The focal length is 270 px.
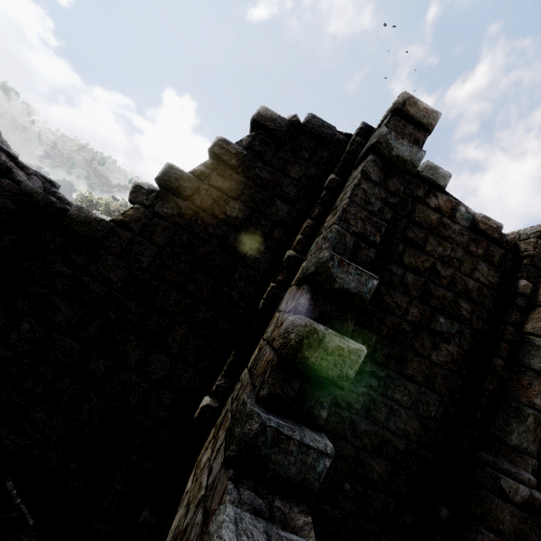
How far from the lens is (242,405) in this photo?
2729 mm

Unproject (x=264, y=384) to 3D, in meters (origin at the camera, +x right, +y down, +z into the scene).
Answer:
(-0.05, 1.11, 2.65)

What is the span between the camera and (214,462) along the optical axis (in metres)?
2.79

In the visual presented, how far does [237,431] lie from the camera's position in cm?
233

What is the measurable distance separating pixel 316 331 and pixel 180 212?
3.31 meters

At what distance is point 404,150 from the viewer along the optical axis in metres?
4.23

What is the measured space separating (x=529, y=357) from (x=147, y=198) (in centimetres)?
728

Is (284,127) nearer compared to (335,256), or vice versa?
(335,256)

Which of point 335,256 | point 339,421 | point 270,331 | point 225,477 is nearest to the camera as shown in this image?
point 225,477

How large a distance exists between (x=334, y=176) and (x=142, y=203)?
3435 mm

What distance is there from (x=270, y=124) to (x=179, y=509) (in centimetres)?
603

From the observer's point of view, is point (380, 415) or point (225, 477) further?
point (380, 415)

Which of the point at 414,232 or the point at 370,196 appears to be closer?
the point at 370,196

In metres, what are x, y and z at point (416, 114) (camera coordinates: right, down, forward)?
(2.42, -2.59, 4.49)

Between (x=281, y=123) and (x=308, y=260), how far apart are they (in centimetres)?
302

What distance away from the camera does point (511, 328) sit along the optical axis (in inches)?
201

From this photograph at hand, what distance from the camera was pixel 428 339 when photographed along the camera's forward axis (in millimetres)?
5117

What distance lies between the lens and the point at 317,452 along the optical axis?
2.32 m

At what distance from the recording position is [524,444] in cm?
440

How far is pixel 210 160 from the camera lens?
4.97 metres

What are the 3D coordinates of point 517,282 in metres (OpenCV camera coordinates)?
(4.87, 0.24, 5.35)

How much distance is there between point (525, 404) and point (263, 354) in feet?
15.3

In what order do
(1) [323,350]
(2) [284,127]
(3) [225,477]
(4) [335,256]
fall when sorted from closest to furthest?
1. (3) [225,477]
2. (1) [323,350]
3. (4) [335,256]
4. (2) [284,127]
